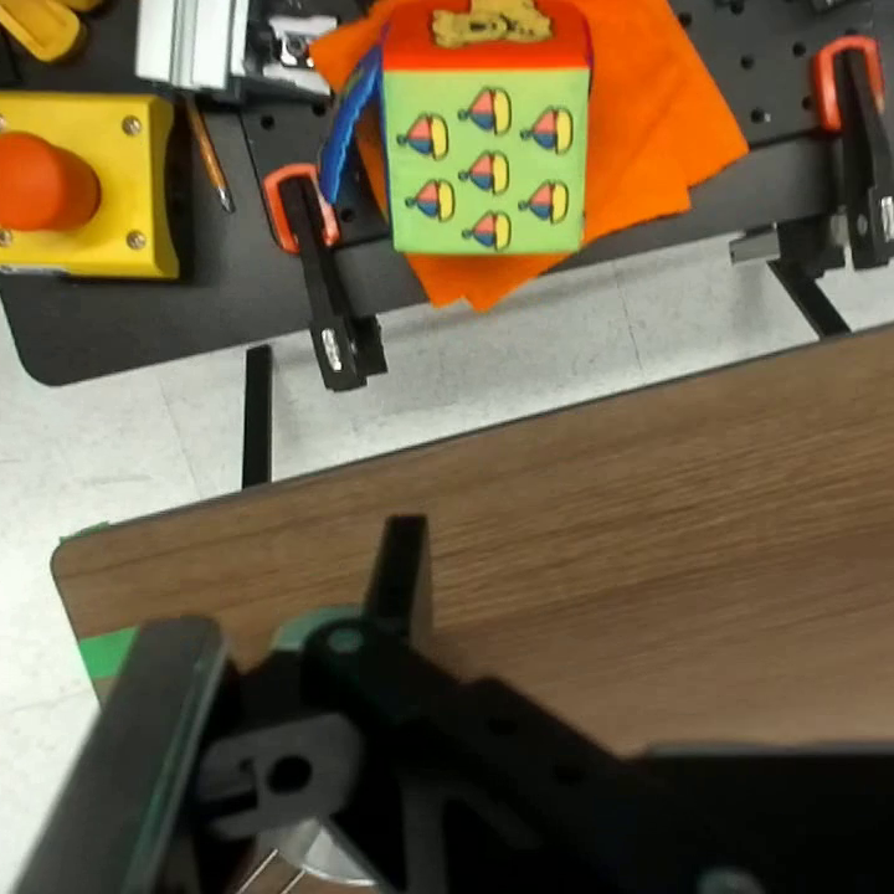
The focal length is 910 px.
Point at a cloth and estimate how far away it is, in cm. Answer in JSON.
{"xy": [663, 128], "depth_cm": 44.7}
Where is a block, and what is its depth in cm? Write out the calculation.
Position in the image: (482, 57)
Edge pixels: (383, 127), (587, 127)
Size in pixels = 587 - 383 = 204 px
True size ≈ 7.8 cm
Depth = focal length * true size / size in pixels = 910 * 7.8 / 204 = 34.8 cm
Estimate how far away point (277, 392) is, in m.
1.197
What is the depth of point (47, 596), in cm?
124.6
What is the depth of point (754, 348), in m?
1.214
